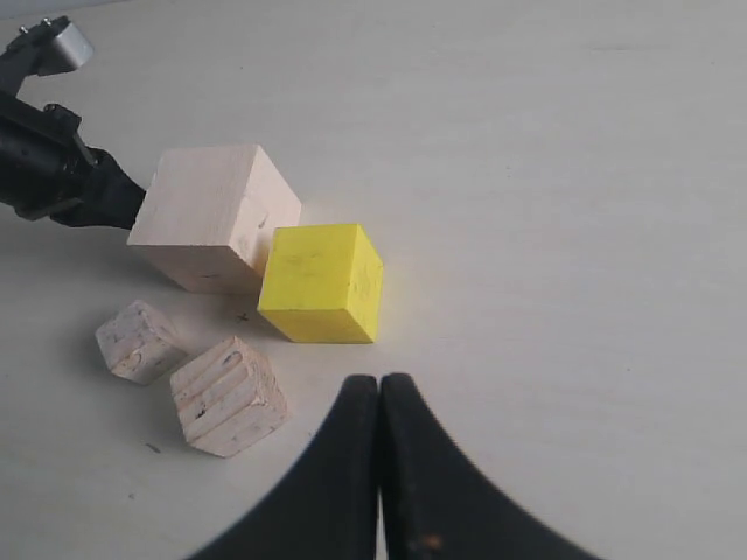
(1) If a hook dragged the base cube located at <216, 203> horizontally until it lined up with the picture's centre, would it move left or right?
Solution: Right
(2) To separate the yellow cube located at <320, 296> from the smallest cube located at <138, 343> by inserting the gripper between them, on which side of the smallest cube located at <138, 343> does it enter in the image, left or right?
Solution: Right
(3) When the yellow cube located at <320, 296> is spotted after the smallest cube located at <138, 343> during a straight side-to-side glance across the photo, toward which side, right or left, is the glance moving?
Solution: Right
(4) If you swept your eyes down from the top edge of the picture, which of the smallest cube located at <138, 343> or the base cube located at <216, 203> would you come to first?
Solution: The base cube
